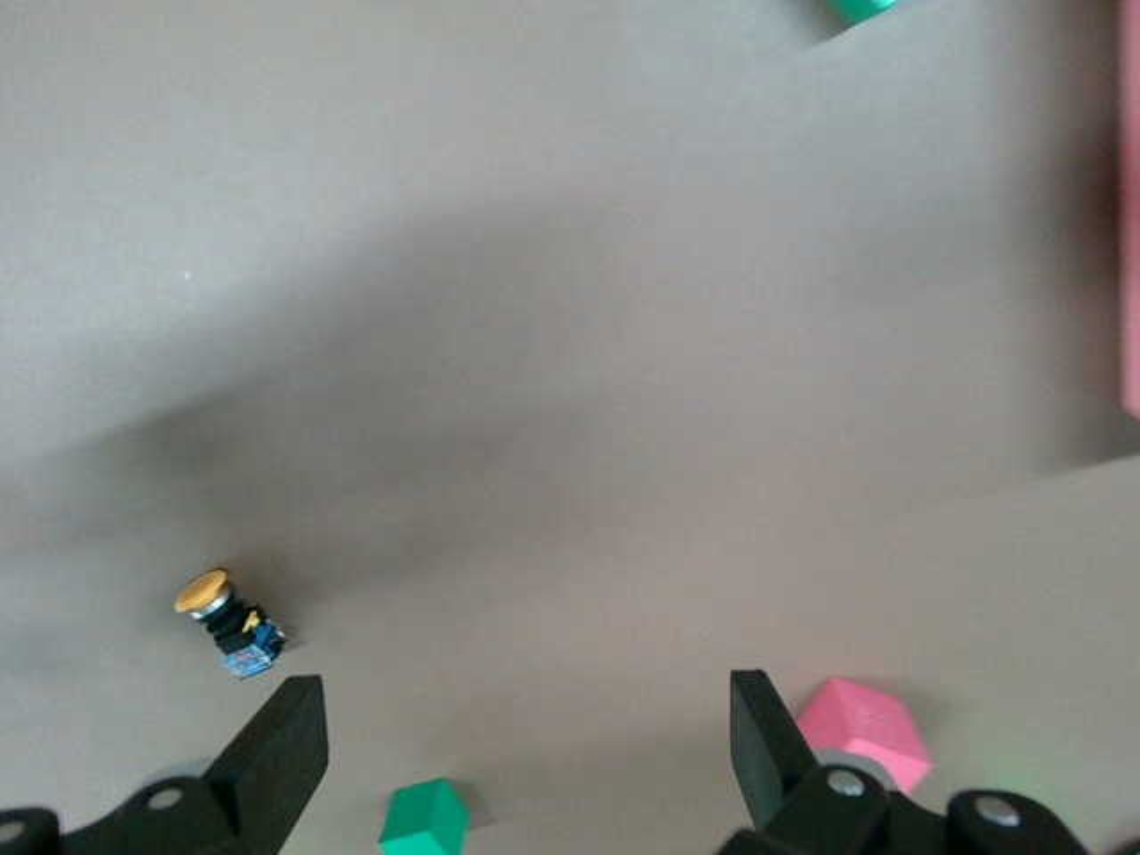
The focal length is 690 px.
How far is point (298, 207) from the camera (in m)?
0.398
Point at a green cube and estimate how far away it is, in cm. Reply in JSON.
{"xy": [424, 823], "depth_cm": 54.9}
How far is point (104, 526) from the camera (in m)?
0.496
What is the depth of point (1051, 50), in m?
0.342
